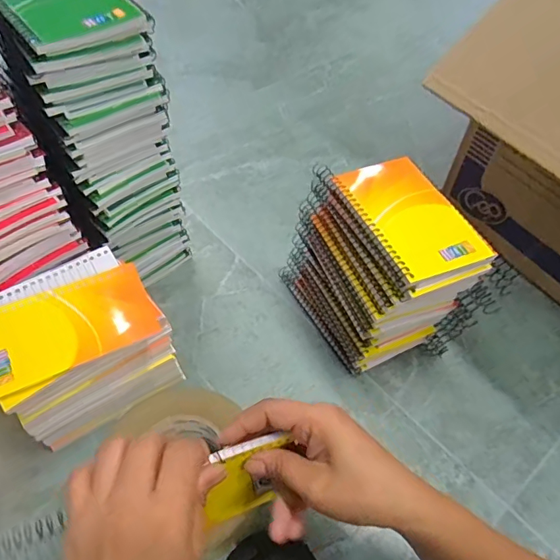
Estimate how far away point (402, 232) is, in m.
0.386
